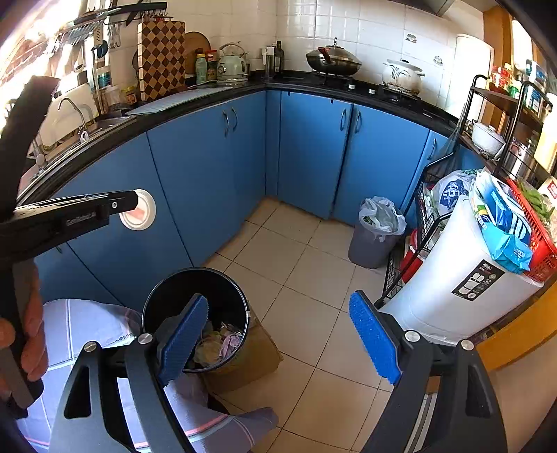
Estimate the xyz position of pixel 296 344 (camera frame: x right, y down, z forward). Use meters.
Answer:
(0.074, 0.449, 0.815)

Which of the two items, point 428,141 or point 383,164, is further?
point 383,164

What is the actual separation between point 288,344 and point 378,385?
0.444m

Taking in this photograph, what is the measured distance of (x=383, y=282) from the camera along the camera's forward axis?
3.394ft

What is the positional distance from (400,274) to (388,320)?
76.5 centimetres

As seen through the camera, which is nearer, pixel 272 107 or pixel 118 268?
pixel 118 268

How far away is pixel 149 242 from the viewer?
2.206 feet

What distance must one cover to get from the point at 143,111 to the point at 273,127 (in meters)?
0.719

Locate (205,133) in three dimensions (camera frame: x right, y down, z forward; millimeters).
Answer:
(-272, -384, 704)

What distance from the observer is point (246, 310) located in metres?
0.371

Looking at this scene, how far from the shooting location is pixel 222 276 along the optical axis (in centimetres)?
41.8

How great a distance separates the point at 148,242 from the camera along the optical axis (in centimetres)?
67.0

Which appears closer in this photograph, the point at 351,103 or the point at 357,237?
the point at 351,103

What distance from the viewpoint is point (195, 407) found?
205 mm

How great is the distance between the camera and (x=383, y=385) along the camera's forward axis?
0.662 metres

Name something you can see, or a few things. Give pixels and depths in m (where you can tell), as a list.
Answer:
- plastic liner [385, 217]: 0.915 m
- lid [139, 210]: 0.171 m
- white tub [452, 286]: 0.375 m
- cardboard box [250, 355]: 0.515 m
- black wire rack [428, 223]
- black bin [194, 275]: 0.431 m

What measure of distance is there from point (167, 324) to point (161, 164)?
67.2 cm

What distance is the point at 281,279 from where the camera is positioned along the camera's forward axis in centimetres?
104.1
